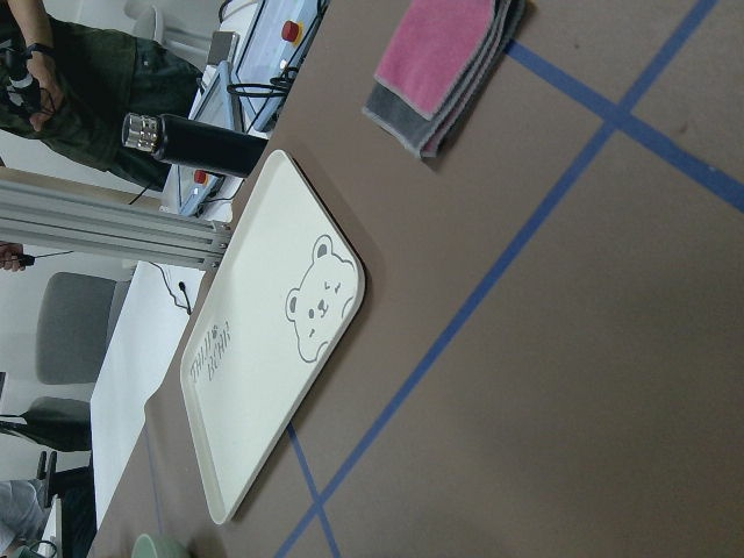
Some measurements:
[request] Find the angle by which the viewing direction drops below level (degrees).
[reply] ~37°
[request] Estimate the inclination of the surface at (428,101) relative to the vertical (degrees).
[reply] ~86°
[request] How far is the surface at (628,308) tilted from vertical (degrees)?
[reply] ~90°
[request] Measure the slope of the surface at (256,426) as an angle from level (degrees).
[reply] ~1°
